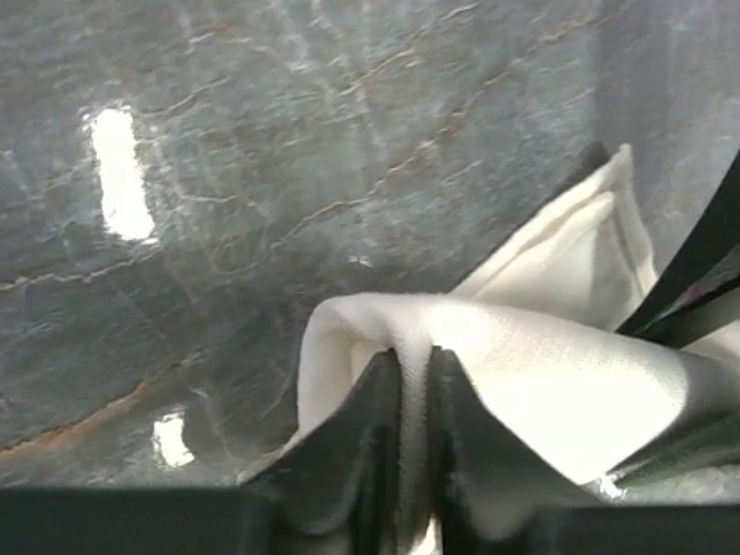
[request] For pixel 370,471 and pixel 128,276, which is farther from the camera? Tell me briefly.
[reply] Depth comparison of pixel 370,471 and pixel 128,276: the farther is pixel 128,276.
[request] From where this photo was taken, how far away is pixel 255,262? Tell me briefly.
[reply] Relative to the camera, pixel 255,262 sits at a depth of 149mm.
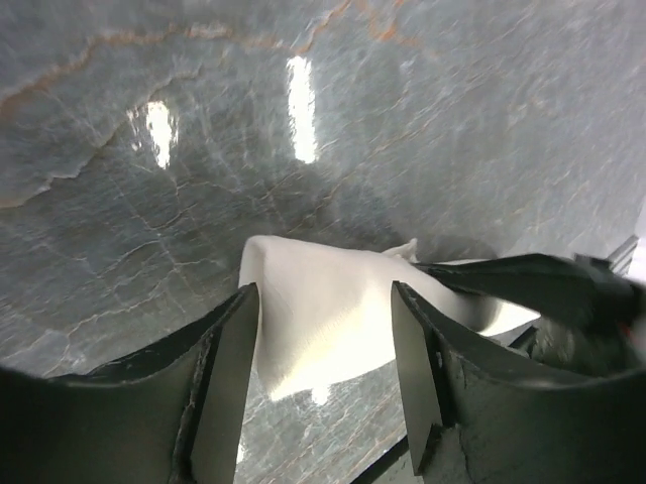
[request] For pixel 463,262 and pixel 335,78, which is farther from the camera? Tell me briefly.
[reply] Depth comparison of pixel 463,262 and pixel 335,78: the farther is pixel 463,262.
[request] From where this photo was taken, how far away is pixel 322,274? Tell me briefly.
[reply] Relative to the camera, pixel 322,274 sits at a depth of 161mm.
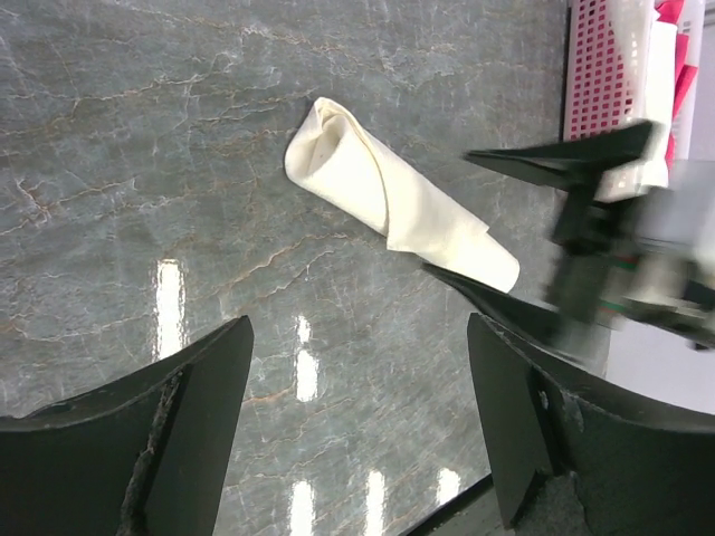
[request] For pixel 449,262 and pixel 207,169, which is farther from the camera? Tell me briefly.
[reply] Depth comparison of pixel 449,262 and pixel 207,169: the farther is pixel 449,262.
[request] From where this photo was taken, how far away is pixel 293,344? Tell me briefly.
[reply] Relative to the camera, pixel 293,344 sits at a depth of 319mm.
